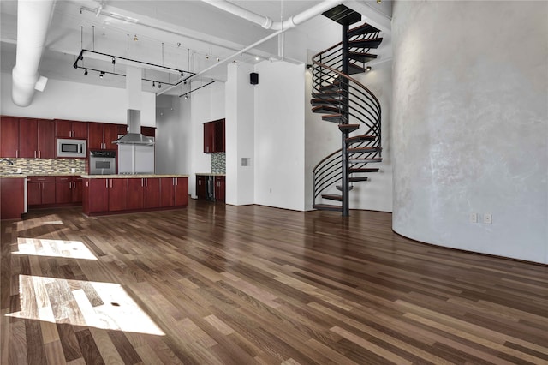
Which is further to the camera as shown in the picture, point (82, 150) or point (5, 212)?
point (82, 150)

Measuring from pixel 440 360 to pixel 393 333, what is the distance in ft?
1.04

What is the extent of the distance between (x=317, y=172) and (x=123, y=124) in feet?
21.2

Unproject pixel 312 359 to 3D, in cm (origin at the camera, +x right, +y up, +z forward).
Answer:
(21, -95, 169)

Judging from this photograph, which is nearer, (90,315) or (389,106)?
(90,315)

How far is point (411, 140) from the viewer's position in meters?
4.68

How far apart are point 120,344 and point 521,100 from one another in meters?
4.44

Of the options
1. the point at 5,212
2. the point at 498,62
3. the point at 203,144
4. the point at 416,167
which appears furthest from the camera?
the point at 203,144

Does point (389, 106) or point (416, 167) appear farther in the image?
point (389, 106)

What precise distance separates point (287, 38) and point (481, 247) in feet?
18.9

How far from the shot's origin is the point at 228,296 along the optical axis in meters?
2.54

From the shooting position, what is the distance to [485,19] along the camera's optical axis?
3.75 m

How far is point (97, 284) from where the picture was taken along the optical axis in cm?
283

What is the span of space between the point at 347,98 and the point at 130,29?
14.8ft

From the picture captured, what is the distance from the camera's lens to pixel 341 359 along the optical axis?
169 centimetres

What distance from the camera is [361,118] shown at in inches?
305

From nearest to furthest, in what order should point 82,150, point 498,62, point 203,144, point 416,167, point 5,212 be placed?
point 498,62, point 416,167, point 5,212, point 82,150, point 203,144

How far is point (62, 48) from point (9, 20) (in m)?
0.96

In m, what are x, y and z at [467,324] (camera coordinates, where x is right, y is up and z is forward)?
(1.28, -0.94, 2.08)

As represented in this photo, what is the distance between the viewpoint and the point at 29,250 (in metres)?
4.00

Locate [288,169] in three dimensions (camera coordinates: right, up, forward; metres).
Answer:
(0.39, 0.35, 8.18)

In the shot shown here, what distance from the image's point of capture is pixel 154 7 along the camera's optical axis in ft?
18.1

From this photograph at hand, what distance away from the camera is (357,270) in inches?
127
